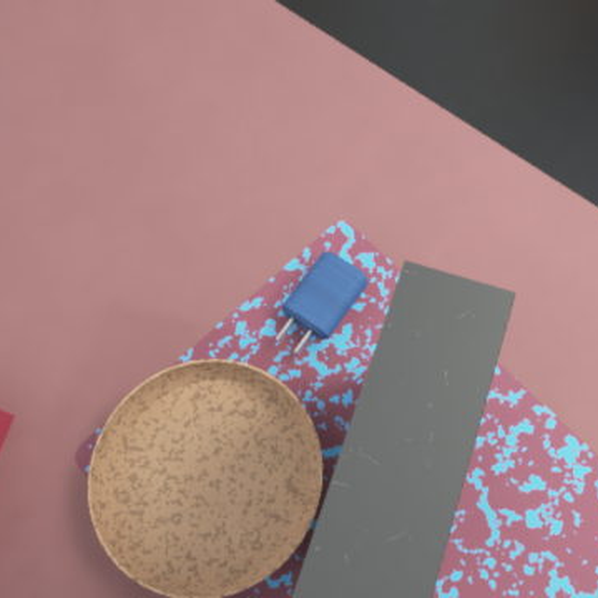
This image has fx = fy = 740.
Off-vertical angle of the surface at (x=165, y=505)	90 degrees
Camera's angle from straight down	21 degrees
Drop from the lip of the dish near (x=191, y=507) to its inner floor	16 millimetres
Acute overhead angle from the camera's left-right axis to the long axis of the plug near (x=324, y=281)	54 degrees
